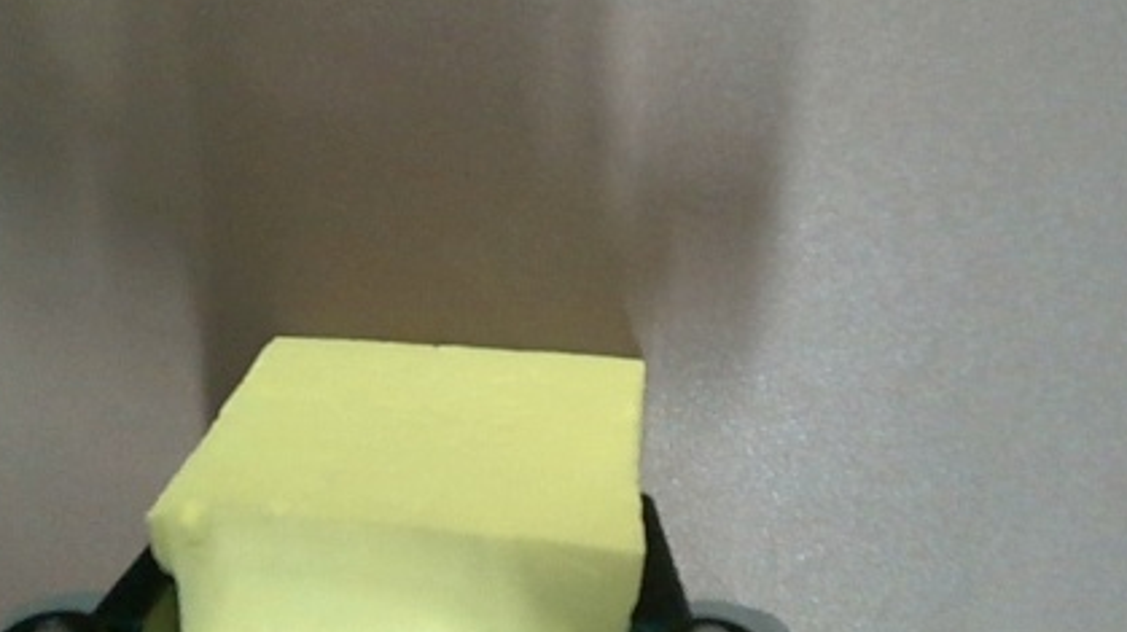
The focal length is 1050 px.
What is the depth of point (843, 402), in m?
0.171
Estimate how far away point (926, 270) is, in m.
0.165
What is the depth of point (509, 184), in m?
0.169
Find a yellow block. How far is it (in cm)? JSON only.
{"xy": [402, 533], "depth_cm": 12.7}
